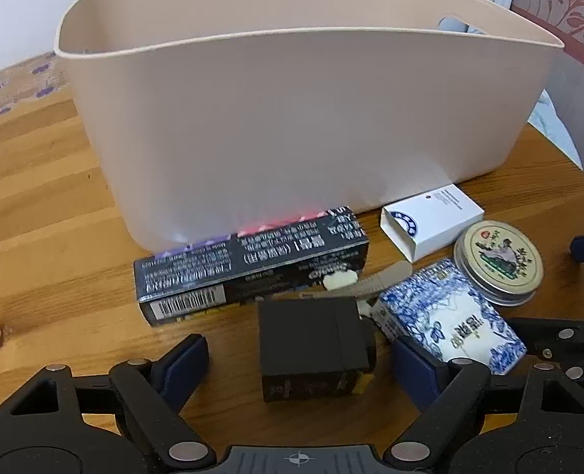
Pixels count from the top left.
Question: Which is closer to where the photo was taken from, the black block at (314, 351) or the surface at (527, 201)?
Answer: the black block at (314, 351)

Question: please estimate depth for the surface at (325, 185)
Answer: approx. 17.8 centimetres

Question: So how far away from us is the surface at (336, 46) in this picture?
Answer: approx. 11.7 centimetres

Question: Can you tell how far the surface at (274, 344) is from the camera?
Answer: approx. 13.1 centimetres

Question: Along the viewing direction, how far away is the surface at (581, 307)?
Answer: approx. 18.4 centimetres

